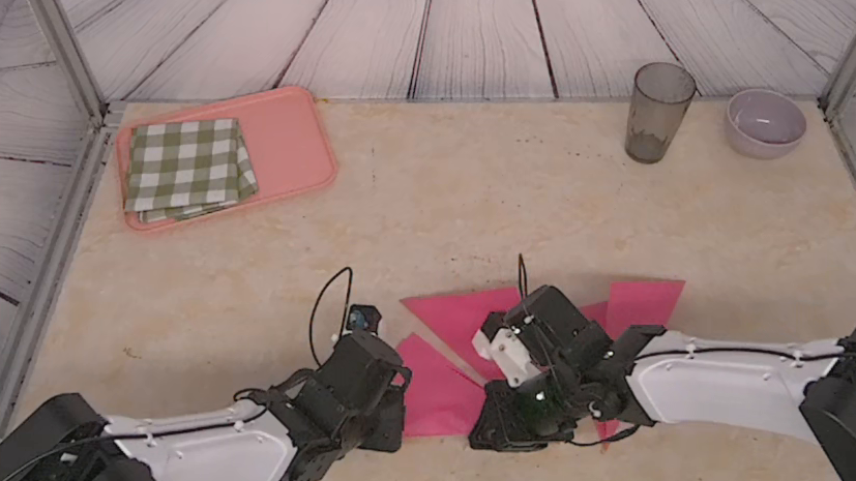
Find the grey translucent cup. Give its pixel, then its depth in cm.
(660, 98), 107.0 cm
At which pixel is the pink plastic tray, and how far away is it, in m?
(289, 131), 1.206 m
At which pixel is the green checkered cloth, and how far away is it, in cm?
(175, 172), 113.9 cm
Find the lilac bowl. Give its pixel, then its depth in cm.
(761, 122), 116.5 cm
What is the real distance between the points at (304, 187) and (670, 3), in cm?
59.4
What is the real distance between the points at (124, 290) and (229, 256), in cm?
14.0
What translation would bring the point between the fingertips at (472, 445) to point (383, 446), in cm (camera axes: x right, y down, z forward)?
-9.6, -2.0, -5.7
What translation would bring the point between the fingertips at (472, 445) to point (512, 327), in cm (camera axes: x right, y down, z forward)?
3.1, -15.6, -11.6
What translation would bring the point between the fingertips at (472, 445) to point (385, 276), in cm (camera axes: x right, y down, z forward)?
-10.5, -16.3, 16.7
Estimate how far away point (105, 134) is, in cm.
123.5
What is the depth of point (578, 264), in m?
1.052
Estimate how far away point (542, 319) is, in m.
0.727
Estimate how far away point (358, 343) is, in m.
0.722
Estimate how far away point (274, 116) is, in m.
1.227
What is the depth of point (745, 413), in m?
0.564
